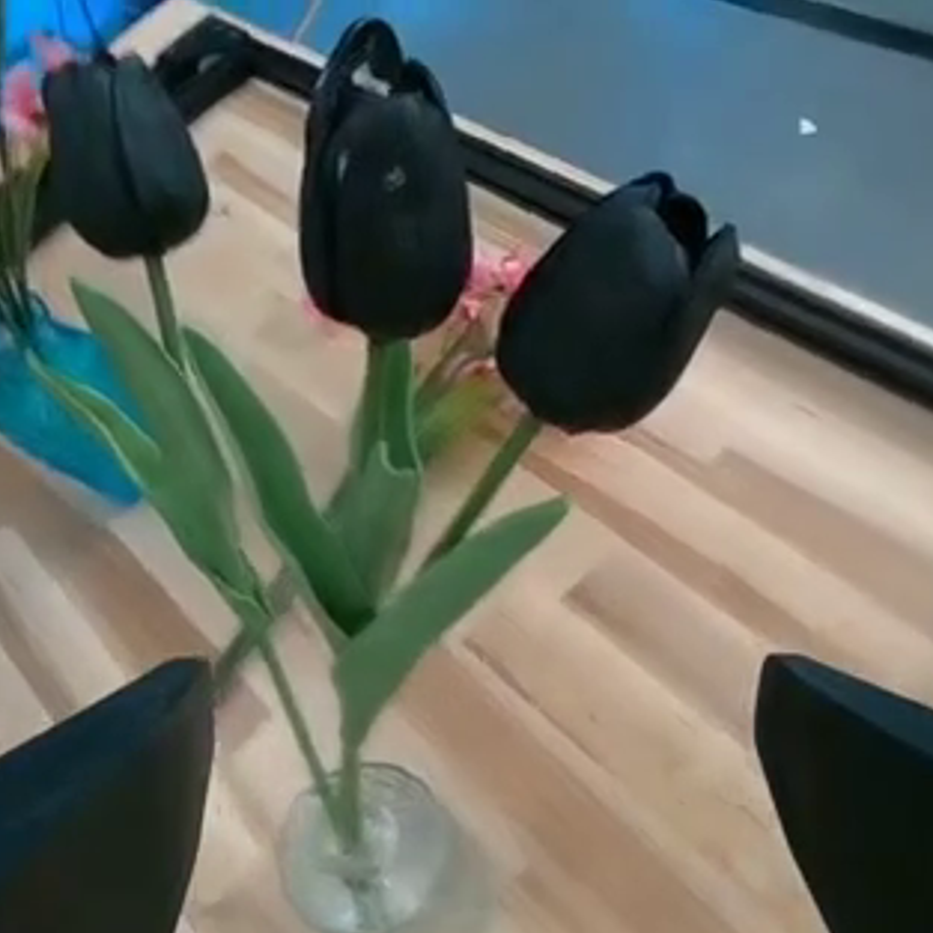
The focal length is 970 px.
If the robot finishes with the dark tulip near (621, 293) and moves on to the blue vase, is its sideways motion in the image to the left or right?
left
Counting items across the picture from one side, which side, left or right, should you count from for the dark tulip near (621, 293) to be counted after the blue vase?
left
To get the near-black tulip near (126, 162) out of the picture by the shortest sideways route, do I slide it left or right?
left
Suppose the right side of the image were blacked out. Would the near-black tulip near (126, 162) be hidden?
no
